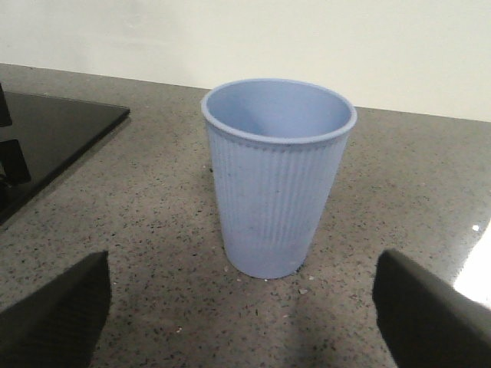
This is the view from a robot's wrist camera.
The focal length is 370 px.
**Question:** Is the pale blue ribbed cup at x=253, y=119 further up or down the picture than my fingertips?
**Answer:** In the picture, the pale blue ribbed cup at x=253, y=119 appears further up.

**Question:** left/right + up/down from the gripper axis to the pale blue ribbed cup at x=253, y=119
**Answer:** It's 0.4 centimeters to the right and 2.2 centimeters up.

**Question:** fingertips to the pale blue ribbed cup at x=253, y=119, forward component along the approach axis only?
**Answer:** 13.5 centimeters in the pointing direction.

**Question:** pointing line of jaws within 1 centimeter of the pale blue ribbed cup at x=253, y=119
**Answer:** no

